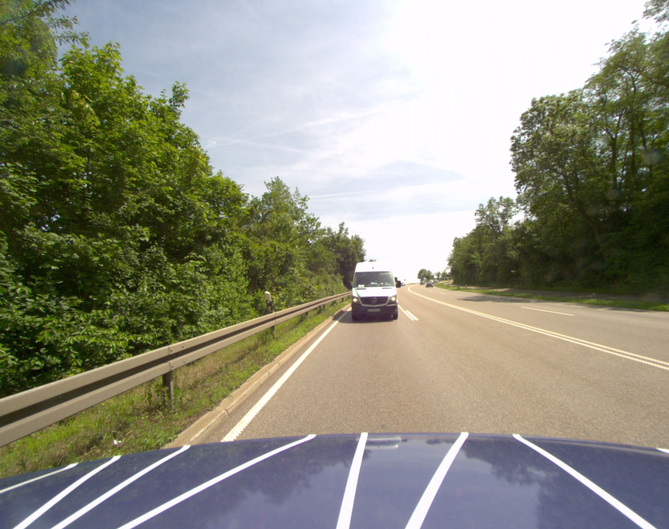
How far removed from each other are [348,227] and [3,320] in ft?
128

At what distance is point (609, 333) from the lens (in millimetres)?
7694

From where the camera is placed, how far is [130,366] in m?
5.67

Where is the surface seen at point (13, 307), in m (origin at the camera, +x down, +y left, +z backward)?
(0.66, 4.62, -4.81)

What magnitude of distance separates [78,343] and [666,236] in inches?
1102

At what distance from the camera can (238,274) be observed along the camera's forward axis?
38.9 feet

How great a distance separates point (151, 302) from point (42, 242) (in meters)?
1.84

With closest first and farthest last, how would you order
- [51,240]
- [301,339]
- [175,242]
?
[51,240], [301,339], [175,242]

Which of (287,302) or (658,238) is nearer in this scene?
(287,302)

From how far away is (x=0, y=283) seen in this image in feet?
15.3

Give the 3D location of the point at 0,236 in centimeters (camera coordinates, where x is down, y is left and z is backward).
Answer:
(-45, 574, -586)

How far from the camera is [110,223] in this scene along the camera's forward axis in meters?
6.43

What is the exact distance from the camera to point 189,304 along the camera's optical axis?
24.0 feet

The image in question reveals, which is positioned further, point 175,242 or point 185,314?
point 175,242

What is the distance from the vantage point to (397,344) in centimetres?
781

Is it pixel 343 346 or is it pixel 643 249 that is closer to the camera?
pixel 343 346

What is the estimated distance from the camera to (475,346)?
701 cm

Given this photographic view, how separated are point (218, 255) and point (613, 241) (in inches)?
1190

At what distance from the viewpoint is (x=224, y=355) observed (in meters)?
5.01

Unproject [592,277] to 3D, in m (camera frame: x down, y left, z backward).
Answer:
(1.12, -24.09, -25.16)

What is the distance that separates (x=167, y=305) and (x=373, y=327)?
6.62 m

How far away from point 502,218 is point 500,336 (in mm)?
49319

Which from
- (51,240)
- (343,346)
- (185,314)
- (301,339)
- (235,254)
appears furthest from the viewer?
(235,254)
